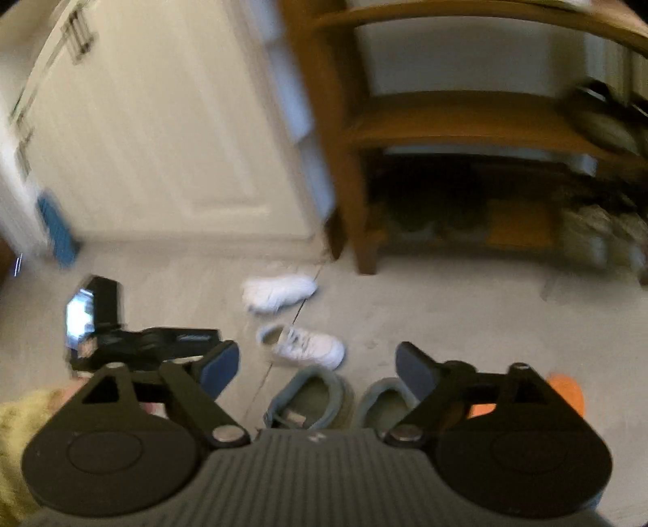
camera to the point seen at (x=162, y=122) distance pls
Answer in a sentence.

The camera is 48.2cm from the point seen at (x=162, y=122).

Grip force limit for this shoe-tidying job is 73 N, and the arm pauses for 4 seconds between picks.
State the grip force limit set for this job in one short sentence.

The grip force limit is 73 N.

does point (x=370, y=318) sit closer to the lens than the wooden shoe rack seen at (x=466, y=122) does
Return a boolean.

False

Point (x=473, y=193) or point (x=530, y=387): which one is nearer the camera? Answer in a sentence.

It's point (x=530, y=387).

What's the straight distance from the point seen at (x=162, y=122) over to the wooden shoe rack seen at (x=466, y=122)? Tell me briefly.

About 53.6cm apart.

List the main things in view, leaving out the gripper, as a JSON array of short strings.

["wooden shoe rack", "white cabinet", "white shoe", "white fluffy item", "pair of grey shoes", "orange item", "blue item", "black device with a lit screen", "yellow fuzzy fabric"]

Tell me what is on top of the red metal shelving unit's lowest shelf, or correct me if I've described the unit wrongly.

The shelving unit is brown and looks wooden, not red metal.

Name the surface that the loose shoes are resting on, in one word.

Floor

